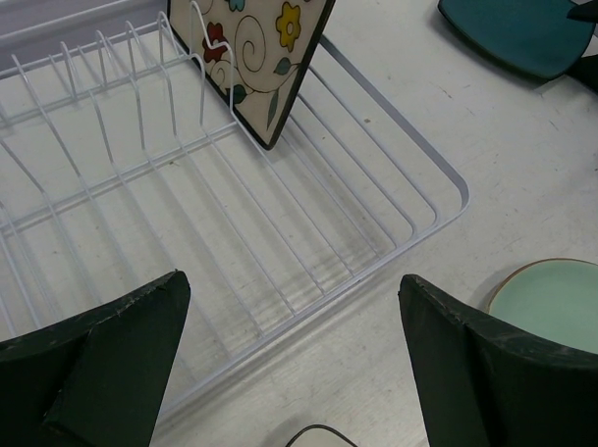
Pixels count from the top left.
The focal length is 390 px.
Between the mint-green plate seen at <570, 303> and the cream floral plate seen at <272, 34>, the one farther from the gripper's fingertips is the mint-green plate.
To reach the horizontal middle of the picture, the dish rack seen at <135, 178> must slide right.
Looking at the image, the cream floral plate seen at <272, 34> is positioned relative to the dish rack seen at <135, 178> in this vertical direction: up.
